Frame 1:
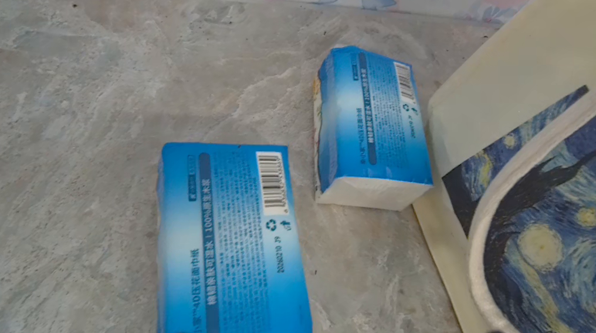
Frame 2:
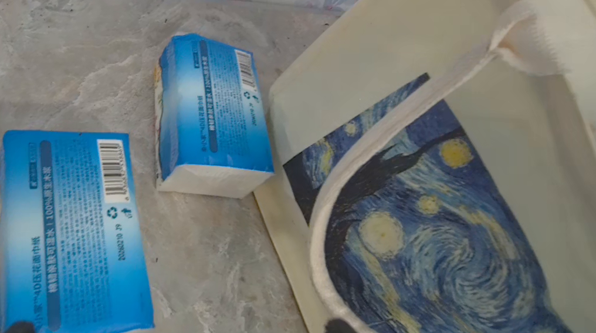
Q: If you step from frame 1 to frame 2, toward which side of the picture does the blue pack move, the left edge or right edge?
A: Left edge.
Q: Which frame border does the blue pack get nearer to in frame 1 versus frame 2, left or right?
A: Right.
